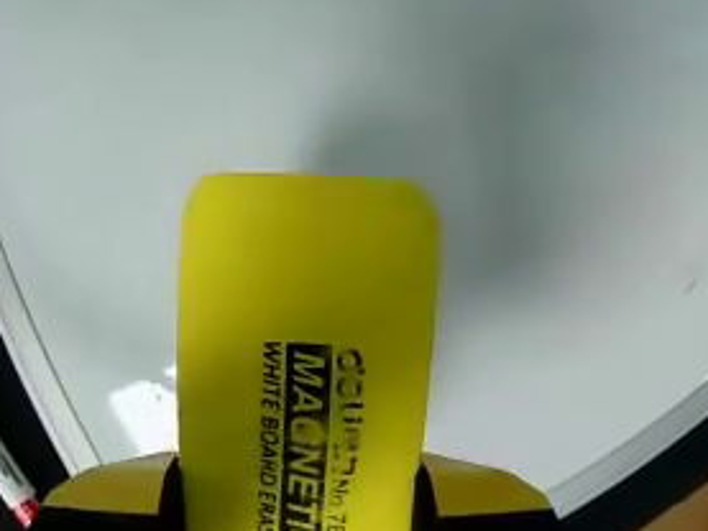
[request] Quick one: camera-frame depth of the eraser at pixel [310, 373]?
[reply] 3.6 in
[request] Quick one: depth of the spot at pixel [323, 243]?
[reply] 3.8 in
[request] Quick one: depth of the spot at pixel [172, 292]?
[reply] 7.8 in
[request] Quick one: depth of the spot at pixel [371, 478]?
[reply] 3.6 in
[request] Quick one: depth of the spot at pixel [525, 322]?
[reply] 8.2 in
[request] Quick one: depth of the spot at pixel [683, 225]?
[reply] 8.3 in
